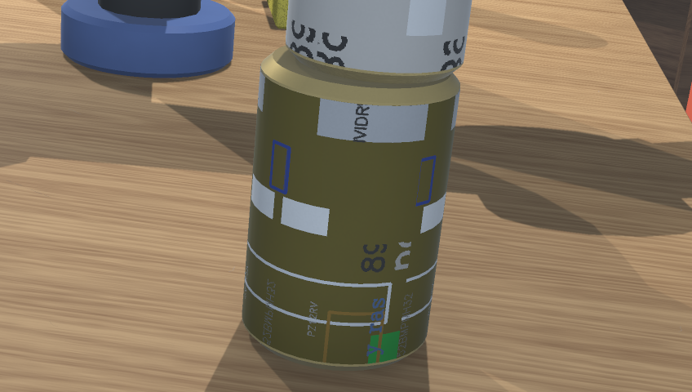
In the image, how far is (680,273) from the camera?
57.6 centimetres

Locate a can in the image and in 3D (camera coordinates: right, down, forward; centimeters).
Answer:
(345, 214), at (0.0, 0.6, 42.9)

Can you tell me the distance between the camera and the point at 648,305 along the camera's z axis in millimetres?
538

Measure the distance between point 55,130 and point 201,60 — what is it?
15.2 centimetres

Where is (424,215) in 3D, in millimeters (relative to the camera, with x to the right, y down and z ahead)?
(29, 7, 442)

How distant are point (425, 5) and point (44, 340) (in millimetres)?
188

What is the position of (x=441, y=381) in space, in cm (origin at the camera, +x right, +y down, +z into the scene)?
(3.6, 6.9, 45.5)

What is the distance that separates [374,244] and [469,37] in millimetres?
596

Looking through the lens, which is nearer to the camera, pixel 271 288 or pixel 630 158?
pixel 271 288

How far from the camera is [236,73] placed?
2.723ft

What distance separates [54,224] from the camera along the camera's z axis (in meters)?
0.56

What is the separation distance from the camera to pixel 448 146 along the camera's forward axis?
0.44 m

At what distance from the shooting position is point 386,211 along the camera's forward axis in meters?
0.43

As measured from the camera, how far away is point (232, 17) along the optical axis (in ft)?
2.77

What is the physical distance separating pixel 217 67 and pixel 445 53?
41.8cm

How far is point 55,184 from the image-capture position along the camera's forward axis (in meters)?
0.60

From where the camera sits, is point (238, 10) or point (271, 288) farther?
point (238, 10)

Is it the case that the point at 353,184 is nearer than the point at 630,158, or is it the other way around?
the point at 353,184
